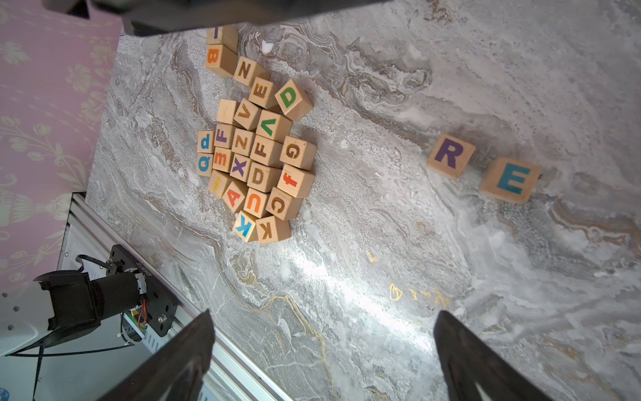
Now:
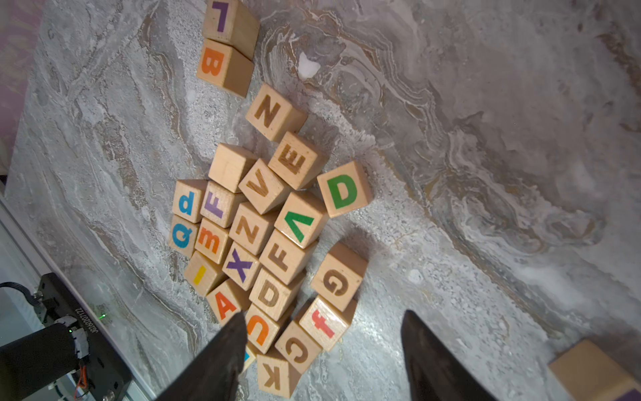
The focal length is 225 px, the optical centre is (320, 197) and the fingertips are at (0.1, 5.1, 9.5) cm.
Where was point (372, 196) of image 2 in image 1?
[311, 104]
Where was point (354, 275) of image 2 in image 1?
[302, 142]
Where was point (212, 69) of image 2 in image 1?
[213, 59]
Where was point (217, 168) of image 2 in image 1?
[221, 113]
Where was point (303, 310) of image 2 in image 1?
[278, 177]
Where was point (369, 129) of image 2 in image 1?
[304, 68]
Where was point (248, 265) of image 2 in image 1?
[244, 164]
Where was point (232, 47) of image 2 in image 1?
[223, 44]
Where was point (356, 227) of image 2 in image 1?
[306, 128]
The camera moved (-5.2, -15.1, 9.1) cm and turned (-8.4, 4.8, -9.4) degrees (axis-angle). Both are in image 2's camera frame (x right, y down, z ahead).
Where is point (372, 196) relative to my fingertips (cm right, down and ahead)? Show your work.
Match in image 1: (311, 104)
Lens distortion: small, but non-square pixels can throw off triangulation
Estimated depth ≈ 17.3 cm
Right of the camera = (x − centre x) × depth / focal length = (372 − 320) × 17.3 / 225 = 4.0 cm
Down from the camera = (y − centre y) × depth / focal length = (196 − 197) × 17.3 / 225 = -0.1 cm
Offset = (right, down, depth) − fingertips = (4.0, -0.1, 17.3) − (0.1, 5.1, 9.5) = (3.9, -5.2, 7.8) cm
Between the fingers? no
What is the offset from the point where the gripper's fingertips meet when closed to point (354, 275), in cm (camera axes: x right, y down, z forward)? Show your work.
Match in image 1: (302, 142)
Lens distortion: small
With the camera's turn undone = (302, 142) rotated by (8.4, -4.8, 9.4) degrees = (294, 101)
Parallax in y = 101 − 275 = -174 px
Pixels from centre = 101 − 197 = -96 px
Depth = (focal length × move down − pixels from centre × move ahead) / parallax = (225 × (-15.1) − (-96) × 9.1) / (-174) = (-3397.5 − (-873.6)) / (-174) = -2523.9 / (-174) = 14.5 cm
Right of the camera ≈ 2.2 cm
Down from the camera ≈ 4.7 cm
Offset = (right, down, depth) − fingertips = (2.2, 4.7, 14.5) − (0.1, 5.1, 9.5) = (2.1, -0.4, 5.0) cm
Between the fingers? no
